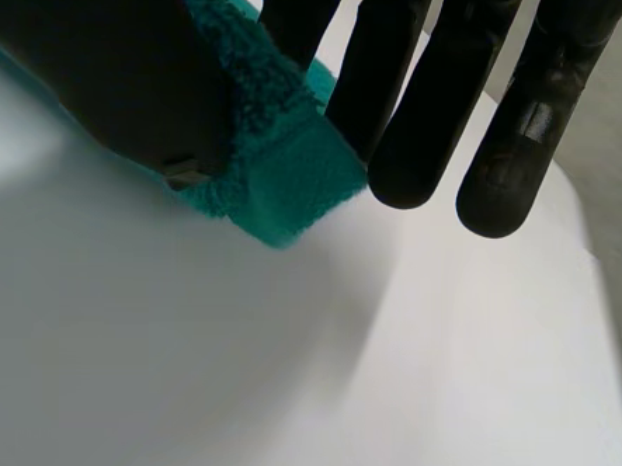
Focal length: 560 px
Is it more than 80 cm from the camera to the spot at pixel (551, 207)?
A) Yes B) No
B
